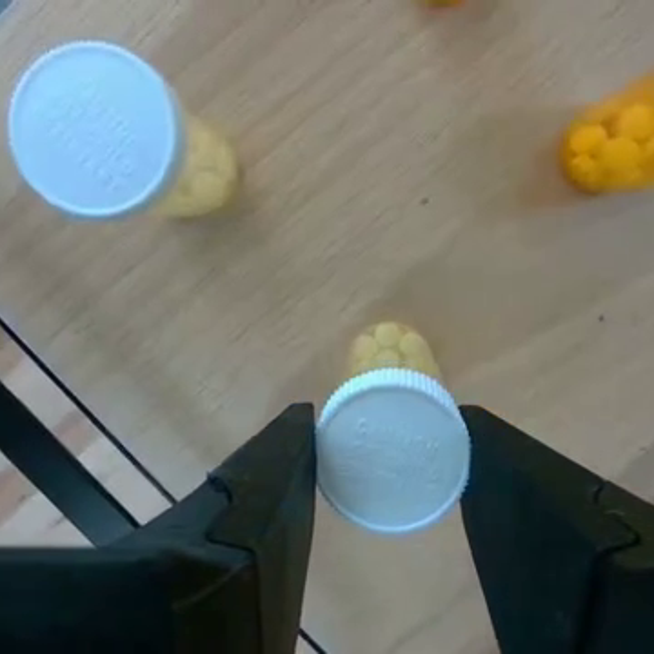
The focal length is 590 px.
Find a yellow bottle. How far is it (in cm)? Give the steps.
Pixel: (102, 133)
Endpoints: (57, 206), (173, 91)
Apparent span = √((173 − 57)² + (206 − 91)²) = 163 px
True span ≈ 2.5 cm
Depth = focal length × true span / apparent span = 590 × 2.5 / 163 = 9.0 cm
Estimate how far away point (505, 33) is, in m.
0.140
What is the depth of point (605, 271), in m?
0.149
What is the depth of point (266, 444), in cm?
8.6
